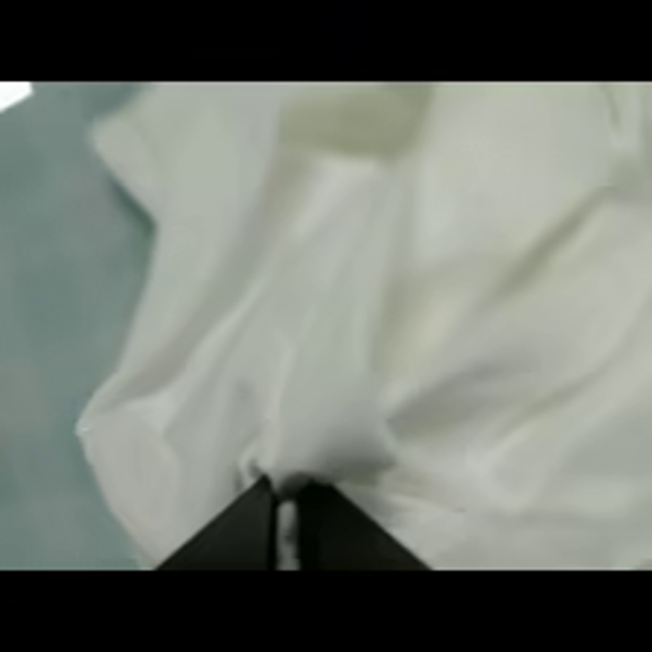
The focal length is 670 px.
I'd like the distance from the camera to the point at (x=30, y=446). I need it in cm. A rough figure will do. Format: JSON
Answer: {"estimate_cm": 38}
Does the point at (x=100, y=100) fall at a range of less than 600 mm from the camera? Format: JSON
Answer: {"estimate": true}
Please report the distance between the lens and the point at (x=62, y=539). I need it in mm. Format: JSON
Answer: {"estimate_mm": 380}
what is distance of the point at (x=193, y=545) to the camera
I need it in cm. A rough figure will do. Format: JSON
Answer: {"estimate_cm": 14}
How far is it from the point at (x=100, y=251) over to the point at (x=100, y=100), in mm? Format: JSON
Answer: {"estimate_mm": 80}
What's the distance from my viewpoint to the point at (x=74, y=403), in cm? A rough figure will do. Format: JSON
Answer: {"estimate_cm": 37}
